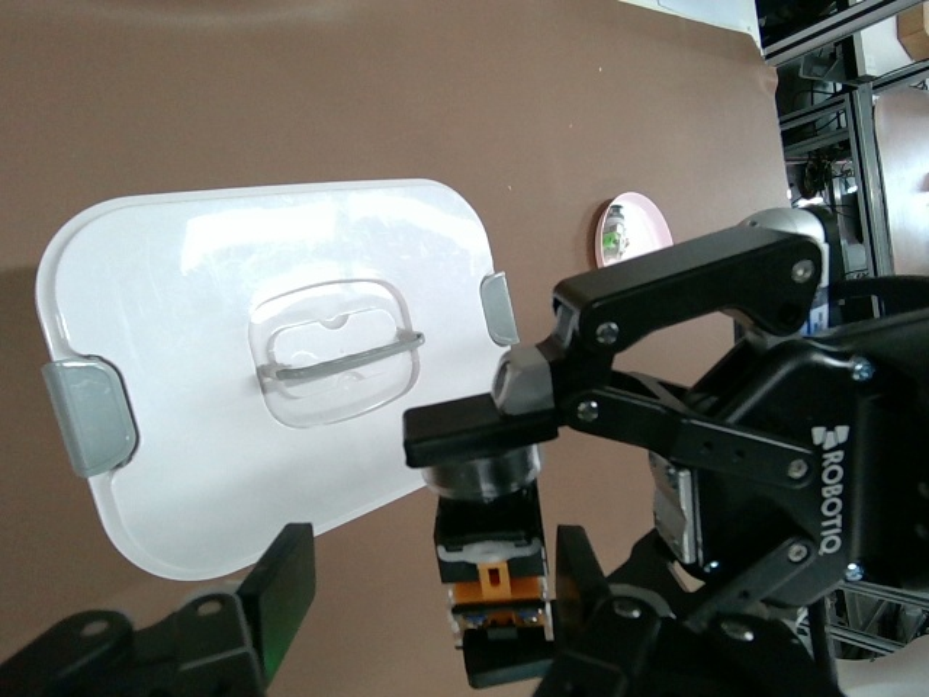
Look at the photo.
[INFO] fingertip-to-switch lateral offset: 0.017 meters right
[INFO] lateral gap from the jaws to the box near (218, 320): 0.147 meters left
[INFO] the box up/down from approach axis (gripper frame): 0.067 meters up
